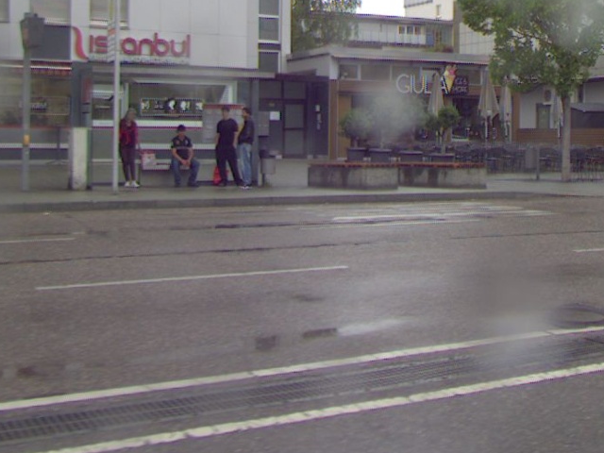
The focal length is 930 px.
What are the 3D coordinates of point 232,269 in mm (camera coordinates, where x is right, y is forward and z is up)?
(-631, 8736, -368)

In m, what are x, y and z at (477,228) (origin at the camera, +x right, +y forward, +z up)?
(2.23, 11.75, -0.03)

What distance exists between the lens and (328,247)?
10.1m

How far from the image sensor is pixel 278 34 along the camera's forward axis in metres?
38.2

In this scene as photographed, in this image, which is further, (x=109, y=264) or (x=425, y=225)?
(x=425, y=225)

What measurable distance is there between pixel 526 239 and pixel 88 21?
20.6 m

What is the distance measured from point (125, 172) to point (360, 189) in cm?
598

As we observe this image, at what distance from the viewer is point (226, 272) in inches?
339

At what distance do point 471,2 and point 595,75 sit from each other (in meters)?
19.8

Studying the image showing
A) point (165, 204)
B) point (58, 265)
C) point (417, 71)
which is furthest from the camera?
point (417, 71)

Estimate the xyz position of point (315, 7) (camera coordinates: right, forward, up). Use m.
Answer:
(1.15, 75.26, 17.39)

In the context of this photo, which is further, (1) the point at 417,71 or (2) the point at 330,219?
(1) the point at 417,71

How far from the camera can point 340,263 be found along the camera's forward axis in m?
9.28

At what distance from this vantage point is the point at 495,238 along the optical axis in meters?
10.9

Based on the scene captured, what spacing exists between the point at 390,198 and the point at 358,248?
257 inches

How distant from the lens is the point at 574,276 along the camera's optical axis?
8.37 m

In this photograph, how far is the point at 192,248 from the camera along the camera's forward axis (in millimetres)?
10184

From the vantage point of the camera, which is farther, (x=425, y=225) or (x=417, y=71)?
(x=417, y=71)

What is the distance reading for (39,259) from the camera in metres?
9.49

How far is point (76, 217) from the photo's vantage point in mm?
12957

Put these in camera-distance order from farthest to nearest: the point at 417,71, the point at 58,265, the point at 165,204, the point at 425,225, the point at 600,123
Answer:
the point at 417,71
the point at 600,123
the point at 165,204
the point at 425,225
the point at 58,265

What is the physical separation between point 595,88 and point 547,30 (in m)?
19.0

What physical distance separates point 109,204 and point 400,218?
4.70 m
